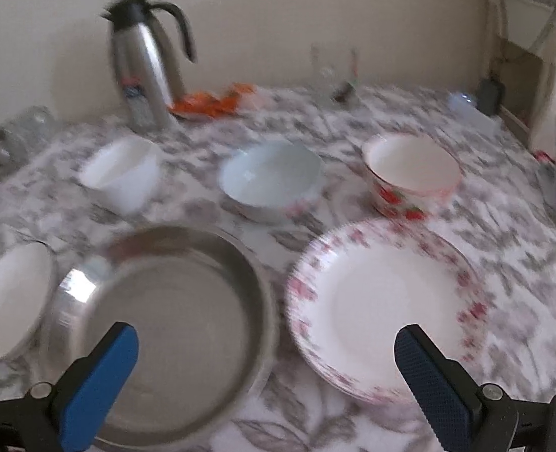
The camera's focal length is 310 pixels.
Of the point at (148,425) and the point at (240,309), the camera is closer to the point at (148,425).
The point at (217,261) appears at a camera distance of 30.7 cm.
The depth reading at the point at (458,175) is 29.7 cm.
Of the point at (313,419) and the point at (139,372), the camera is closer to the point at (313,419).
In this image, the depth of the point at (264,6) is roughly 52.9 cm.
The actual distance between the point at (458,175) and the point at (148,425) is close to 38.9 cm.
